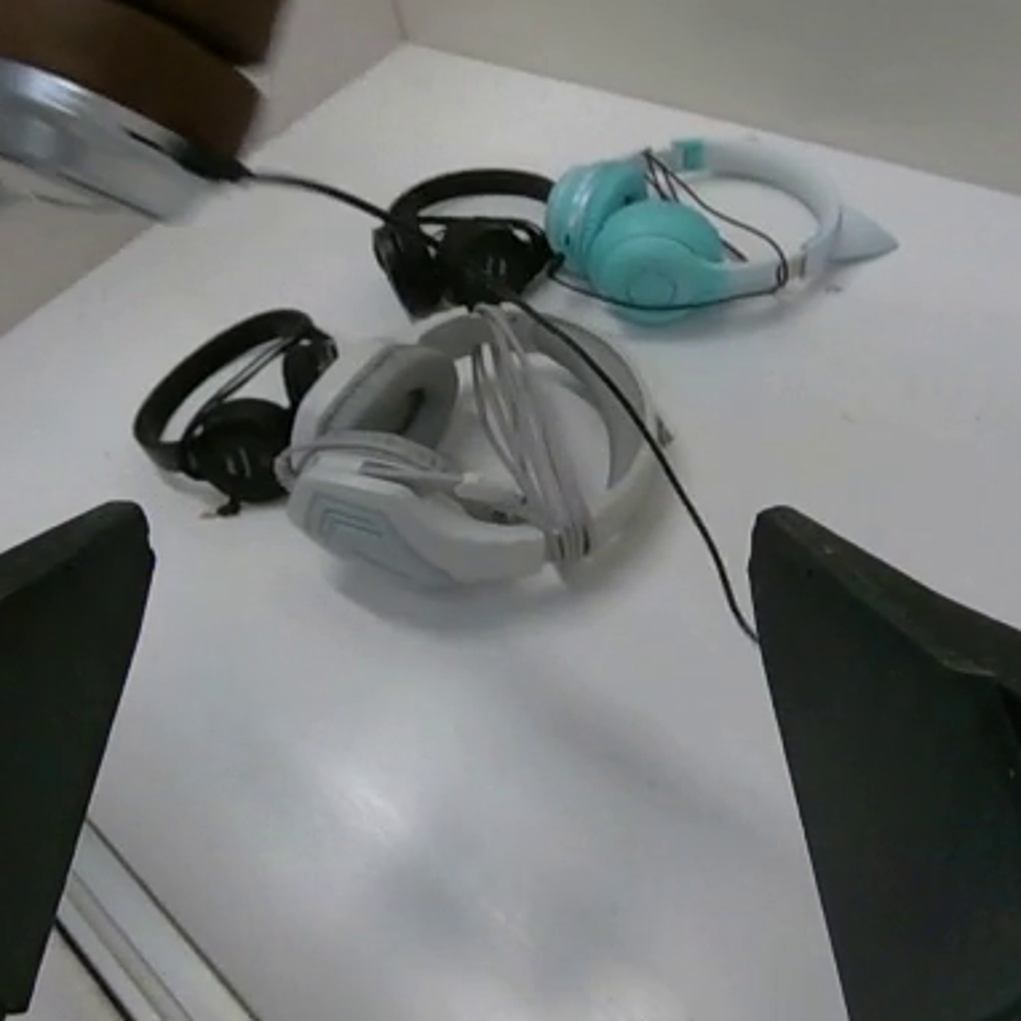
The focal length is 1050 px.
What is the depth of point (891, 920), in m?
0.10
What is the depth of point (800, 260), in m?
0.70
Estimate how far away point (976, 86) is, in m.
0.71
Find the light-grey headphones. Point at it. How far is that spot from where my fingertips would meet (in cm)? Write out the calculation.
Where the fingertips would meet: at (444, 525), depth ~ 14.9 cm
Light-grey headphones: at (383, 498), depth ~ 55.2 cm
Ahead = object depth - fingertip depth = 55.2 - 14.9 = 40.3 cm
Right of the fingertips ~ -4.8 cm
Down from the fingertips ~ 3.7 cm
Straight-line distance = sqrt(ahead**2 + right**2 + down**2) = sqrt(40.3**2 + (-4.8)**2 + 3.7**2) = 40.8 cm
